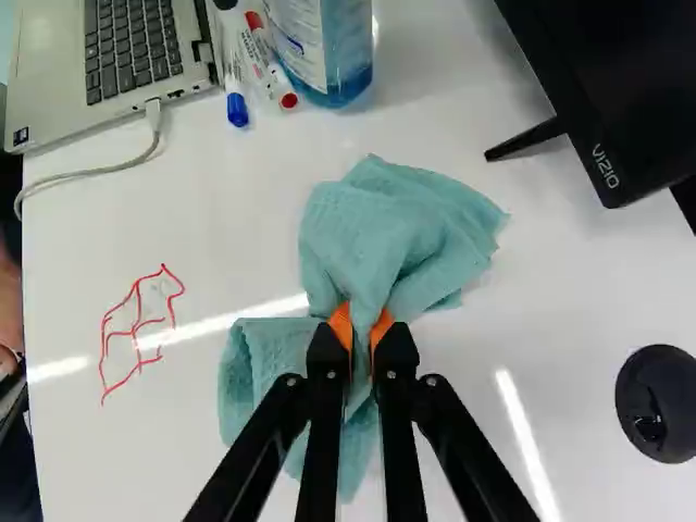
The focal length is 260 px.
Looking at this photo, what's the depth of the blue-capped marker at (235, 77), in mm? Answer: Roughly 248 millimeters from the viewpoint.
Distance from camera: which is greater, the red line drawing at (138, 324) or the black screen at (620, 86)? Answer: It's the red line drawing.
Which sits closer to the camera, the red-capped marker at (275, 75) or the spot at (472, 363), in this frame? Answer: The spot at (472, 363).
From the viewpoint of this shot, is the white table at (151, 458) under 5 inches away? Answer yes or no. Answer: no
